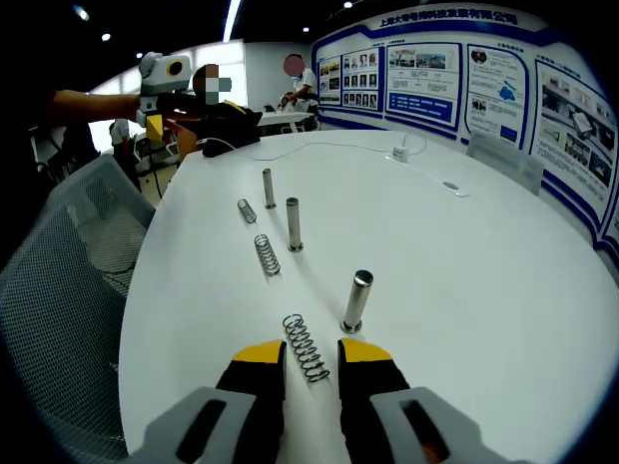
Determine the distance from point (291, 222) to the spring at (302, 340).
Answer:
11.1 centimeters.
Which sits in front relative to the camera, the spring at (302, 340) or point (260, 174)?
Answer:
The spring at (302, 340).
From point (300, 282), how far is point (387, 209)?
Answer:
18.4 centimeters.
